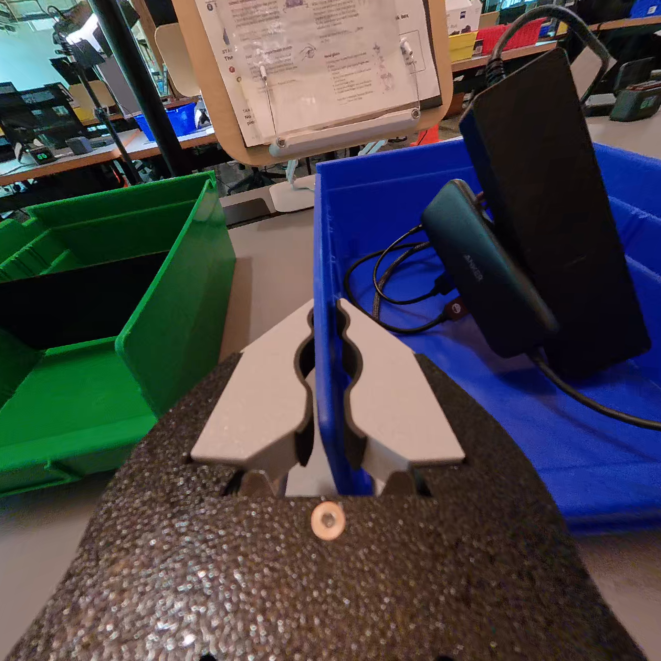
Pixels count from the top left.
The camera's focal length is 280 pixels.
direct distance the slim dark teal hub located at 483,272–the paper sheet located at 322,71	370 millimeters.
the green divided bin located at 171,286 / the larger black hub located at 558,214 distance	220 millimeters.
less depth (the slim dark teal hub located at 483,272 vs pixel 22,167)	The slim dark teal hub located at 483,272.
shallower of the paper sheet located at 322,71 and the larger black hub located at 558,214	The larger black hub.
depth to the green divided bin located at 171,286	169 millimeters.
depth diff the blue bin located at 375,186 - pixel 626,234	93 millimeters.
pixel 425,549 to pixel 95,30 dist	1718 millimeters.
